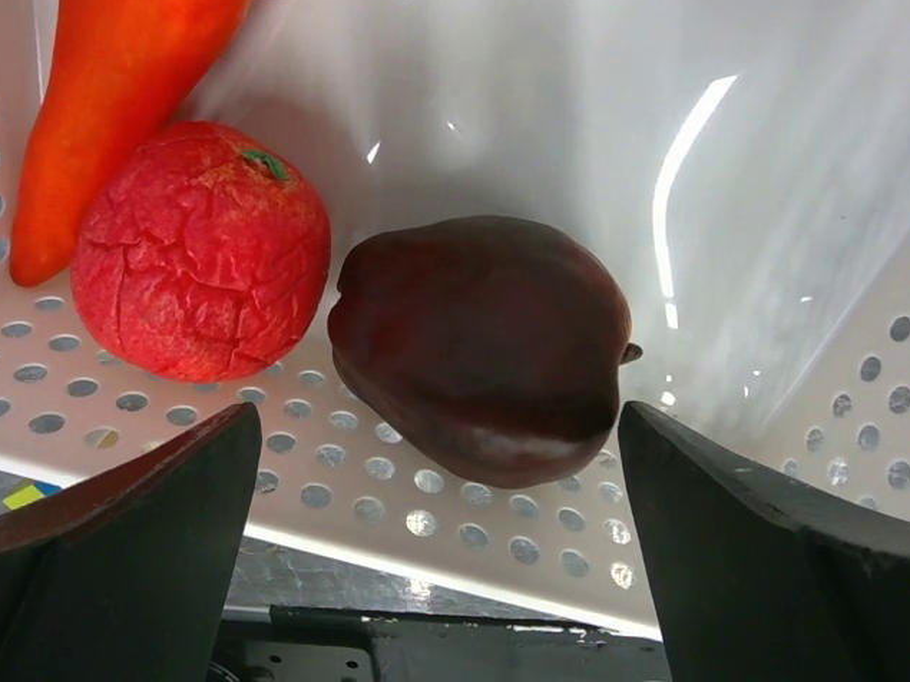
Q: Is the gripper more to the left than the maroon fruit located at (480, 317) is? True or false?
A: True
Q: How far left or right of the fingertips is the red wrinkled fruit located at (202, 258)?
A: Left 5.5 cm
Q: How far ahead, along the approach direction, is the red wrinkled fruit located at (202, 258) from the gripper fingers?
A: 2.7 cm
